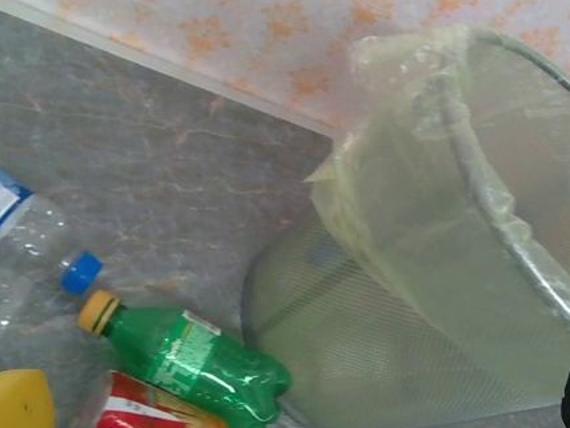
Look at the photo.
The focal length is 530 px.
What's the straight distance from the spot at x=540, y=248 over to the spot at x=15, y=39, in inches? Number only.
19.2
What's the straight distance from the spot at x=462, y=342 over to the spot at x=534, y=110, in inches? Number only.
9.5
What's the straight distance from the spot at x=404, y=267 over to the spot at x=21, y=243, in inches? Number only.
10.1
What is the depth value of the spot at x=462, y=342, in inches? Number only.
11.4
Depth of the spot at x=458, y=103 from the viewer, in inches? Number only.
10.8
Between the spot at x=21, y=243 and the spot at x=15, y=39, what's closest to the camera?
spot at x=21, y=243
Which is the closer of the two, the spot at x=534, y=110 or the spot at x=404, y=267?
spot at x=404, y=267
Along the viewing direction, how far away is the spot at x=540, y=248, in inches? Number only.
9.7
